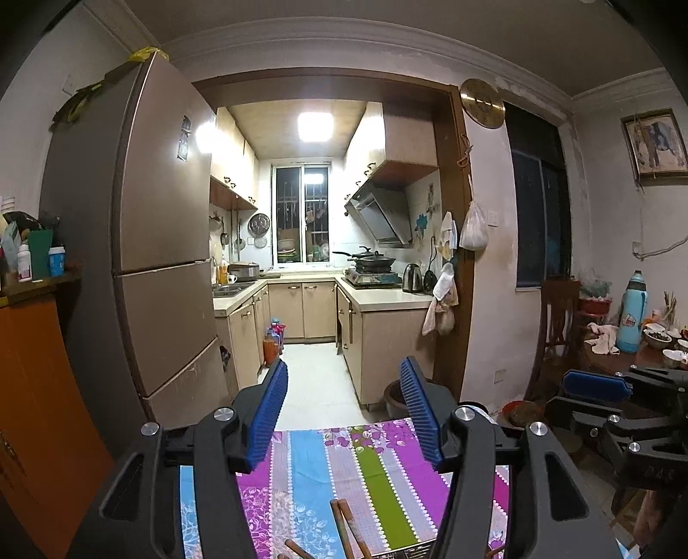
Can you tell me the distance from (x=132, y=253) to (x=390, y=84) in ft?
4.799

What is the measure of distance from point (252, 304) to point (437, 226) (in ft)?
5.130

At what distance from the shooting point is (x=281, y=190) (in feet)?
10.758

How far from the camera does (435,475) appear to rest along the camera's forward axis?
38.8 cm

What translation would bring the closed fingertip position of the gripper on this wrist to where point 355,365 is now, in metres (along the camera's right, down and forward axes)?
(0.094, 0.495, 1.760)

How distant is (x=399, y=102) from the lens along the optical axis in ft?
4.352

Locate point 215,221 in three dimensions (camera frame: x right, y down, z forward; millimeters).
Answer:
(-1368, -765, 2546)

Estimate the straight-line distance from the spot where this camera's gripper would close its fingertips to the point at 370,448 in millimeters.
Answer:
460

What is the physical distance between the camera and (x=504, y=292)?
1375 millimetres

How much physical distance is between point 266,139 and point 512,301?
2747 millimetres

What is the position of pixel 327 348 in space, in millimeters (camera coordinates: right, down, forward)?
(-180, 633, 2951)

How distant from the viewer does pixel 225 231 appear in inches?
113.91

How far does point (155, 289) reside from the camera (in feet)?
2.099

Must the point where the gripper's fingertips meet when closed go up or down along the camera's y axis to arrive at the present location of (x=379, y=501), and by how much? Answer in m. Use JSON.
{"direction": "down", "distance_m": 0.317}

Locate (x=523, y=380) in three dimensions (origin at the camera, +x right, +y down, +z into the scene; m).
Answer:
(1.325, 0.647, 1.543)

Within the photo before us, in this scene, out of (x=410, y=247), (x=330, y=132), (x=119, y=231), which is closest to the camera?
(x=119, y=231)

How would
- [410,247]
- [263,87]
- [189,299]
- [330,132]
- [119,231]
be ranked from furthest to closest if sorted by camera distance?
[330,132], [410,247], [263,87], [189,299], [119,231]

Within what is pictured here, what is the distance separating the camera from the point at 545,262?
1513mm

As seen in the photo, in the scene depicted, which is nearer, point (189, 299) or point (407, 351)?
point (189, 299)

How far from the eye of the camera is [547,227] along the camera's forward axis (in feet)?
4.839

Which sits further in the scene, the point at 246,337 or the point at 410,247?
the point at 410,247

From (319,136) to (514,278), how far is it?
7.607 ft

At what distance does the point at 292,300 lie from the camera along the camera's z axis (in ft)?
9.789

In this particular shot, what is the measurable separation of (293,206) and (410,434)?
328.7cm

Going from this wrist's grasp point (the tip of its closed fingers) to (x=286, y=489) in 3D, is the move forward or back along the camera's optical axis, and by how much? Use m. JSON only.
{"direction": "forward", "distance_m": 0.237}

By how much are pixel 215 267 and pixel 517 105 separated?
3.120 meters
